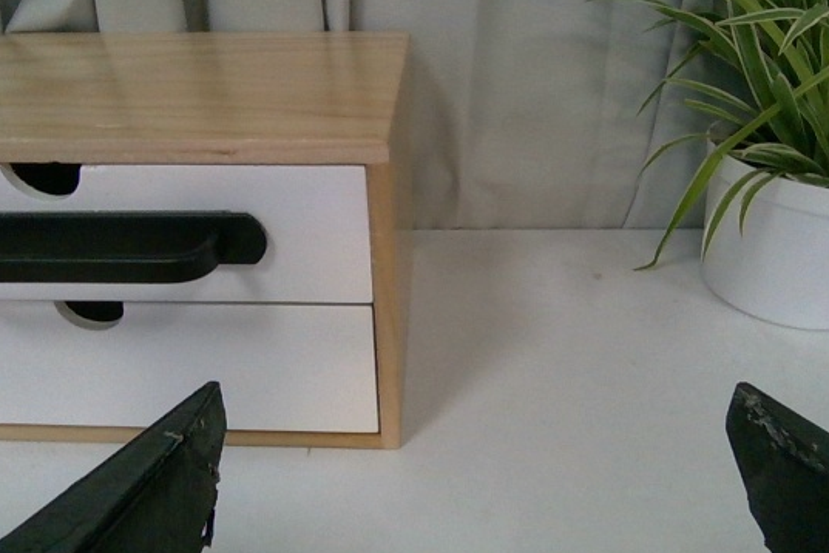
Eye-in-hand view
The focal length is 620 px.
Input: which way to nudge the arm for the drawer located at x=314, y=213, left or right
Output: Left
